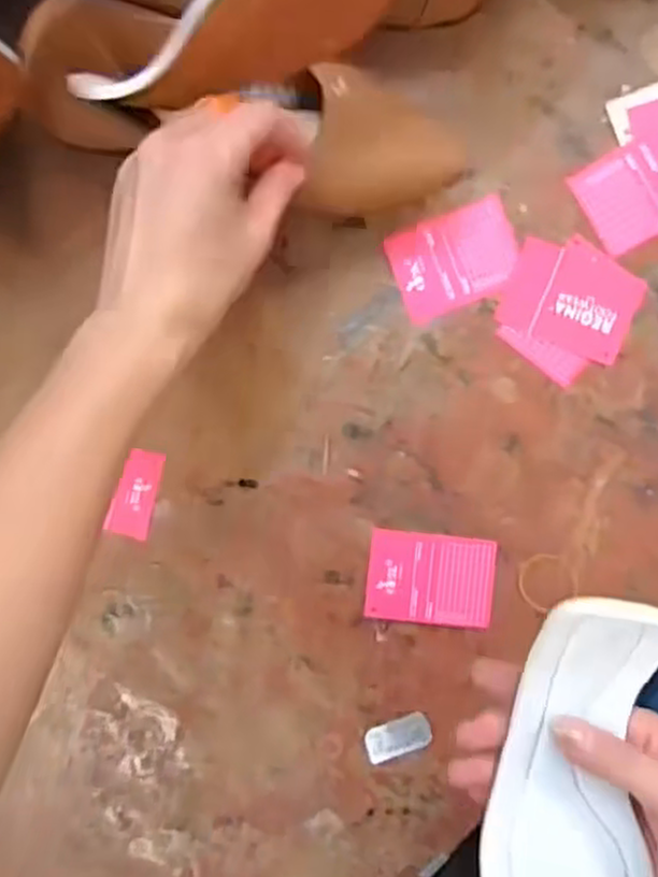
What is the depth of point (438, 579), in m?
0.475
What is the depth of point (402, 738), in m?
0.481
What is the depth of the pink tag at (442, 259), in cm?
46.8
